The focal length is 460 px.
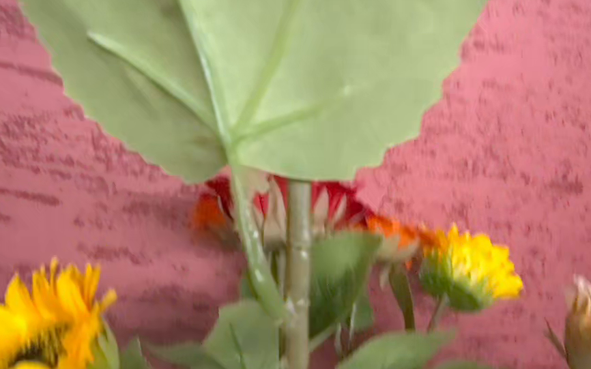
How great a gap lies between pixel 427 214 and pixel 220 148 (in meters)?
0.37

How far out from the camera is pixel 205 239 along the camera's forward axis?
0.39 metres

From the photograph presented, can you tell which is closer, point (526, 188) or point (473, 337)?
point (526, 188)

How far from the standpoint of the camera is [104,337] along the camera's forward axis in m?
0.17

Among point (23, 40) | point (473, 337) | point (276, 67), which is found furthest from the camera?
point (473, 337)

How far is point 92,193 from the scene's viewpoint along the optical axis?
1.175 ft

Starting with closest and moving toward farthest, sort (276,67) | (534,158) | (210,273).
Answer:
(276,67) → (210,273) → (534,158)

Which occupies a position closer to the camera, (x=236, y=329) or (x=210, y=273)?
(x=236, y=329)

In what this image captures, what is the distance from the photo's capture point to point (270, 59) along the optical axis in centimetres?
7.3

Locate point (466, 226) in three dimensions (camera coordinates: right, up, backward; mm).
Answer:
(163, -38, -436)

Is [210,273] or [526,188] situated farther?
[526,188]

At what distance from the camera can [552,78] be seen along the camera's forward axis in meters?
0.41

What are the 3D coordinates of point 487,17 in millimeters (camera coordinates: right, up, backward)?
(157, 127, -379)

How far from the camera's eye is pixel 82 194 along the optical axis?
357mm

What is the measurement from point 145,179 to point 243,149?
303 millimetres

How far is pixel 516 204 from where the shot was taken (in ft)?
1.45

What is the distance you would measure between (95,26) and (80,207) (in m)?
0.32

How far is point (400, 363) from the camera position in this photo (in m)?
0.32

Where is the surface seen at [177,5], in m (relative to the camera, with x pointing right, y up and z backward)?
(-0.018, 0.026, -0.072)

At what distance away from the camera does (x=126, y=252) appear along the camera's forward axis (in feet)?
1.24

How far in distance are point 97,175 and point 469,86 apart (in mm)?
311

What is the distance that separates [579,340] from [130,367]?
21.9 centimetres

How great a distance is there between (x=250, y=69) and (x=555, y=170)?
44.5cm
